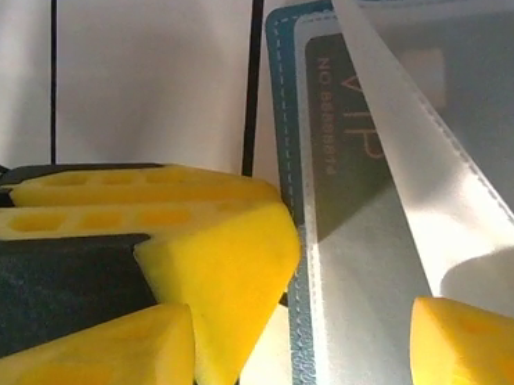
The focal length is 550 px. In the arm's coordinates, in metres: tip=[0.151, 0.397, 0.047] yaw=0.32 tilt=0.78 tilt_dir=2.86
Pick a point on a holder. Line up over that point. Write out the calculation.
Holder: at (468, 68)
Where the gripper would land: (385, 285)
Error right in the picture ≈ 0.020 m
Error up in the picture ≈ 0.044 m
Picture right, in the arm's axes = (cos(yaw), sin(yaw)) = (cos(0.32), sin(0.32)) = (0.949, 0.315)
Picture up, in the arm's axes = (-sin(yaw), cos(yaw)) = (-0.315, 0.949)
Move = error right * picture right + error up * picture up = 0.020 * (0.949, 0.315) + 0.044 * (-0.315, 0.949) = (0.005, 0.048) m
New position = tip + move = (0.151, 0.397) + (0.005, 0.048) = (0.156, 0.445) m
Distance to move = sqrt(0.005^2 + 0.048^2) = 0.048 m
Lined up before the move (within 0.02 m)? 0.048 >= 0.02, so no
